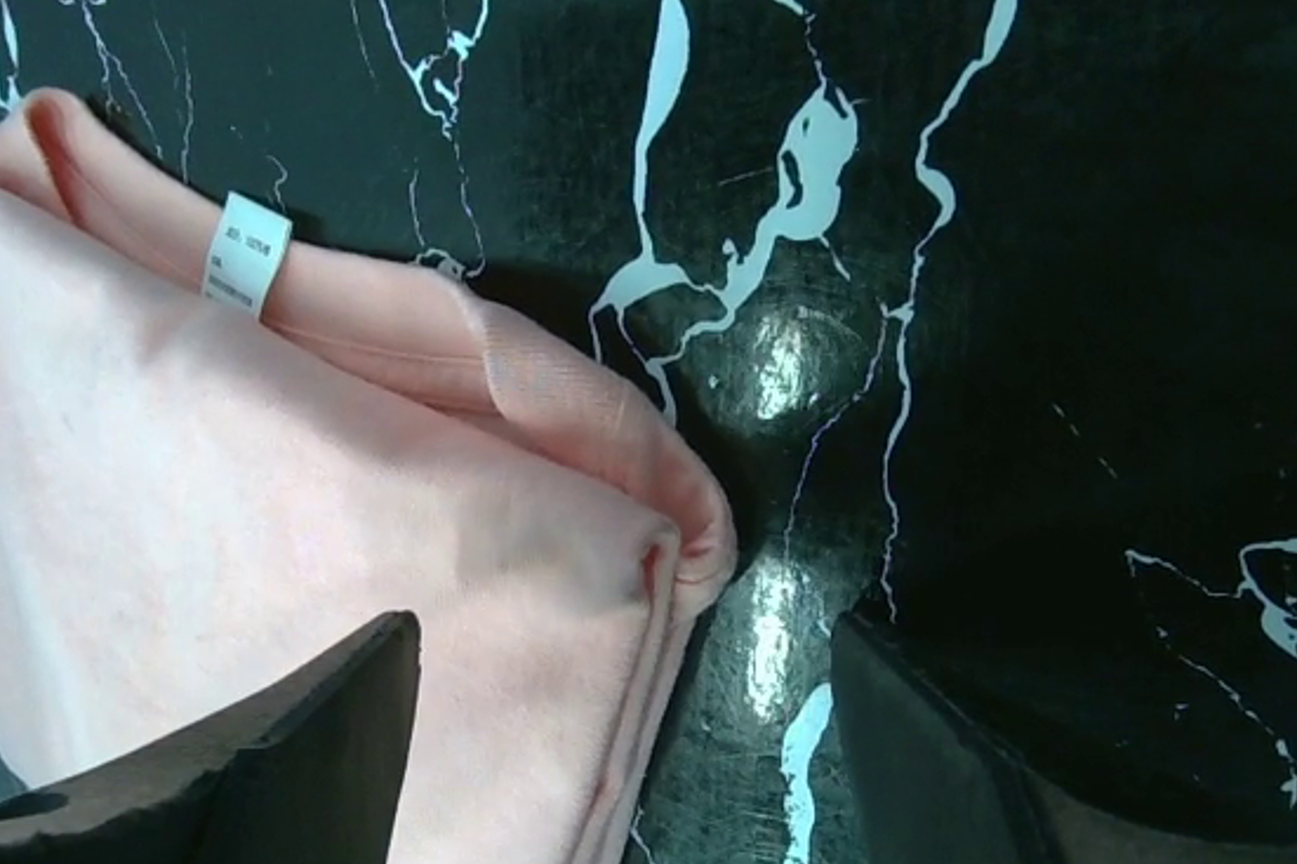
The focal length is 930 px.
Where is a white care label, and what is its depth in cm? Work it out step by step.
Pixel: (250, 243)
Edge pixels: (228, 301), (262, 209)
Size in pixels = √((262 - 228)² + (301 - 209)²) = 98 px
Actual size ≈ 2.1 cm
Distance = focal length × actual size / size in pixels = 930 × 2.1 / 98 = 19.9 cm
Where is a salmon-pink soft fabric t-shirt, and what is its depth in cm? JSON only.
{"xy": [191, 486], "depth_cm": 19.7}
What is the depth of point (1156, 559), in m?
0.123
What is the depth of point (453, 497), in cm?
16.3
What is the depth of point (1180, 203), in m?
0.109
